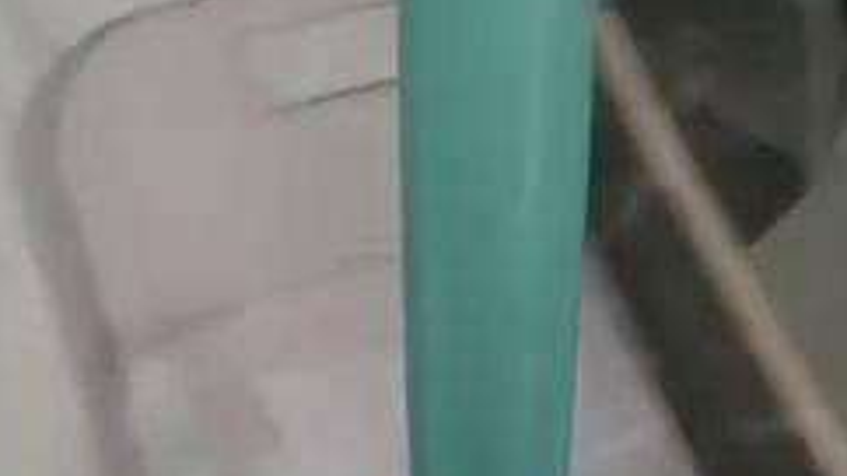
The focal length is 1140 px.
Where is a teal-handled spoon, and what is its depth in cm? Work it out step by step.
Pixel: (502, 194)
Endpoints: (409, 364), (576, 368)
Size in pixels = sqrt((576 - 409)^2 + (368 - 364)^2) = 167 px
Actual size: about 1.4 cm
Distance = focal length * actual size / size in pixels = 1140 * 1.4 / 167 = 9.6 cm
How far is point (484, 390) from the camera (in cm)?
9.2
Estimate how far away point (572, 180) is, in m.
0.090
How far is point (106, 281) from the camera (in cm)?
29.6
